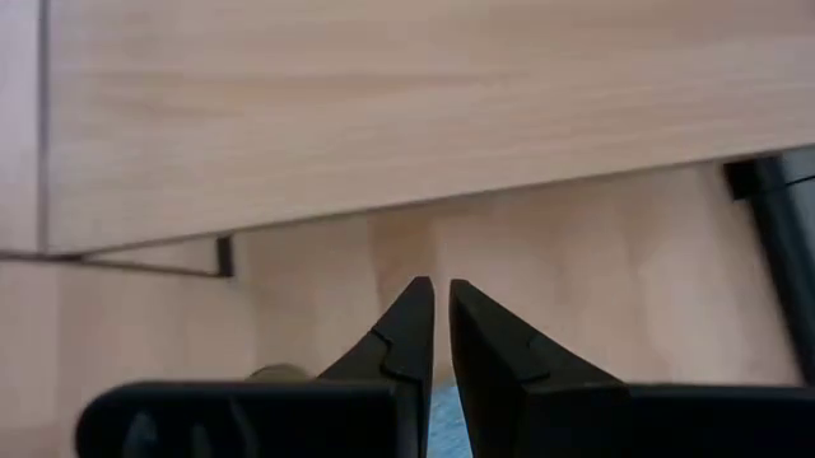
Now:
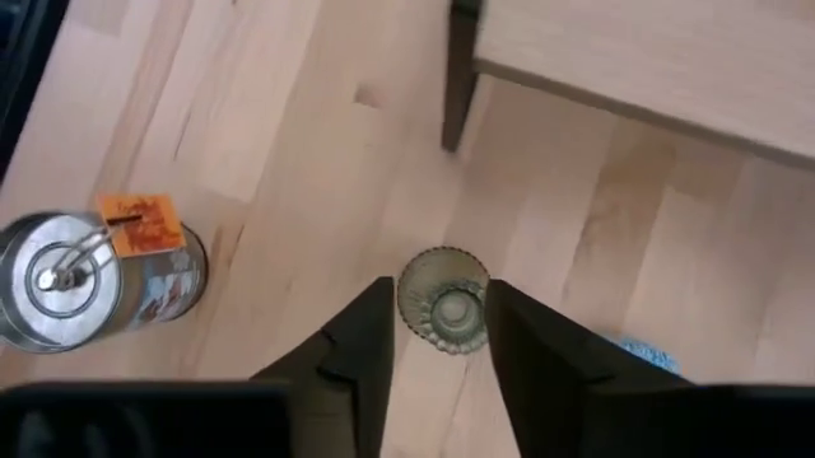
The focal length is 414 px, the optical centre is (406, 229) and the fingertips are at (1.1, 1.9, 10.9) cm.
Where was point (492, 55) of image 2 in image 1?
[83, 247]
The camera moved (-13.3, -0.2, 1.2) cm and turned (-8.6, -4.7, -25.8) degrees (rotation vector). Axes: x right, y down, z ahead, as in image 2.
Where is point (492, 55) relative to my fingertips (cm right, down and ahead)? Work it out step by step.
Same point in image 1: (83, 247)
Lens distortion: small
With the camera's turn undone = (83, 247) rotated by (8.6, 4.7, 25.8) degrees = (162, 56)
Parallax in x = 162 - 492 = -330 px
Pixels from centre = 162 - 406 = -244 px
Depth = (focal length · move right - pixels from centre · move ahead) / parallax = (414 · (-13.3) - (-244) · 1.2) / (-330) = (-5506.2 - (-292.8)) / (-330) = -5213.4 / (-330) = 15.8 cm
Right of the camera = (x - centre x) · depth / focal length = (492 - 406) · 15.8 / 414 = 3.3 cm
Down from the camera = (y - centre y) · depth / focal length = (55 - 229) · 15.8 / 414 = -6.6 cm
Offset = (right, down, depth) - fingertips = (3.3, -6.6, 15.8) - (1.1, 1.9, 10.9) = (2.2, -8.5, 4.9) cm
If I closed now, would that point be between the fingertips? no
